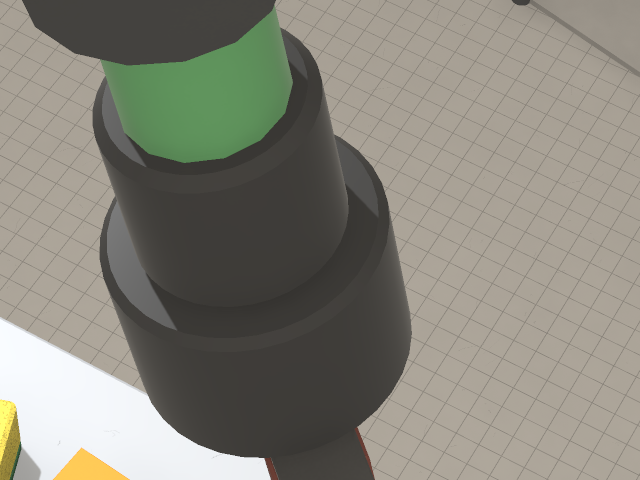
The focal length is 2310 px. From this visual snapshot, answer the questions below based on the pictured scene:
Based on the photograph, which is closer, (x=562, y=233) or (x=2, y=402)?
(x=2, y=402)

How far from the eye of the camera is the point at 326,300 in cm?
55.9

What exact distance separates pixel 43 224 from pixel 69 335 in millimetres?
124

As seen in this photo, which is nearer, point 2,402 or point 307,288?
point 307,288

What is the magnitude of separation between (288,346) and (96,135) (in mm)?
70

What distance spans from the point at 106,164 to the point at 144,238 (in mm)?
22

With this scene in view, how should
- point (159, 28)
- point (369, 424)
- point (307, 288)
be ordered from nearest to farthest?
point (159, 28) < point (307, 288) < point (369, 424)

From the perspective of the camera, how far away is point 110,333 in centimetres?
207.1

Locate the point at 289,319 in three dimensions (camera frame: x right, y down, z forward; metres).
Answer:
(-0.007, 0.019, 0.557)

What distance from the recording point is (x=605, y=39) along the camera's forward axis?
7.473ft

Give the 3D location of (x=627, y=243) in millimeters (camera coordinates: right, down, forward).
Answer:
(286, 3, 2149)

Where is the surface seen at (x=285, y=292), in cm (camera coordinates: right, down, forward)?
(-0.8, 1.3, 55.8)

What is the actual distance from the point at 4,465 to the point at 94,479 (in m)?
0.043

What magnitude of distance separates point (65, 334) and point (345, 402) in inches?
59.14

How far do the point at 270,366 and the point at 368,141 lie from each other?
164.7cm

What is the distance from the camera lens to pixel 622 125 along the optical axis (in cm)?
222.7

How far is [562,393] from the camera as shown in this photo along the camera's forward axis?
2.054 m

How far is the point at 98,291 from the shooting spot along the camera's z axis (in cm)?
209.6

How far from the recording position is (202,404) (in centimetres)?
58.0

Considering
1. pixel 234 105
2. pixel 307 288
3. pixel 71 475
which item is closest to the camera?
pixel 234 105

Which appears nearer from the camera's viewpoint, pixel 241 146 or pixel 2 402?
pixel 241 146

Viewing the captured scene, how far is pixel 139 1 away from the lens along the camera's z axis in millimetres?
471

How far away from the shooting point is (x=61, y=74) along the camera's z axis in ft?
7.337
